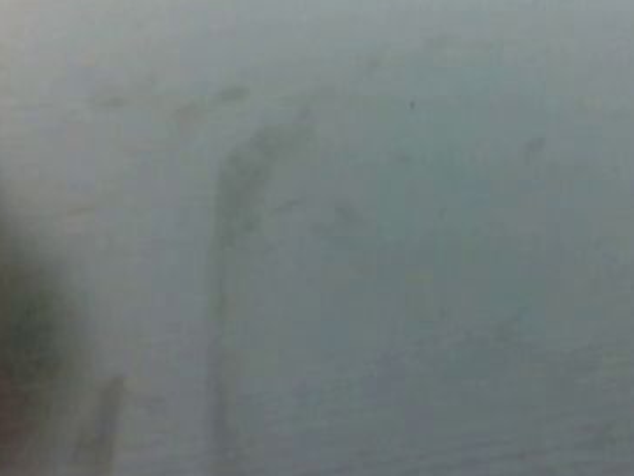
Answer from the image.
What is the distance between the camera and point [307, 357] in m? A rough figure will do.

Approx. 0.29 m

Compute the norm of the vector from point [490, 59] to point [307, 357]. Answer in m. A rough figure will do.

Approx. 0.15 m

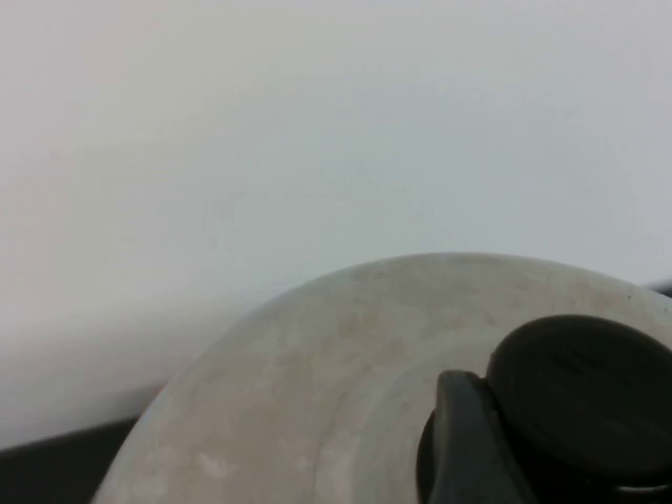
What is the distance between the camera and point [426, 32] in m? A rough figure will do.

Approx. 0.37 m

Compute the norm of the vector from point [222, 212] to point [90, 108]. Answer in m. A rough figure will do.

Approx. 0.10 m

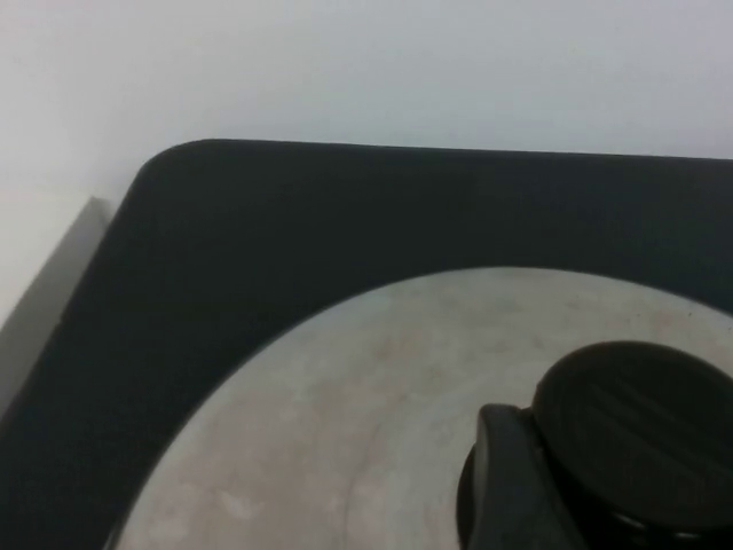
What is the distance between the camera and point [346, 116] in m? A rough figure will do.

Approx. 0.34 m

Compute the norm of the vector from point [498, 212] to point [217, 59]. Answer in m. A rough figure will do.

Approx. 0.15 m

